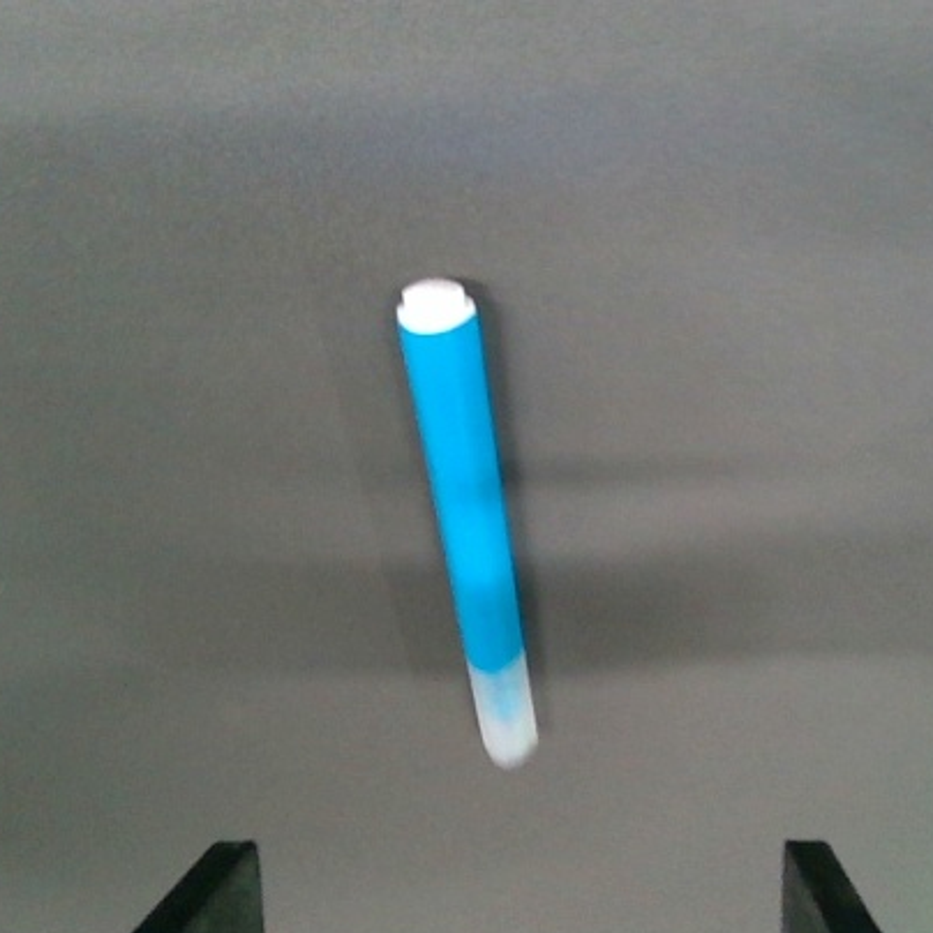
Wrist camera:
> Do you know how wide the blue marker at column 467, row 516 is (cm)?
1.6 cm
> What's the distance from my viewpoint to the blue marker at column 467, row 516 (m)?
0.200 m
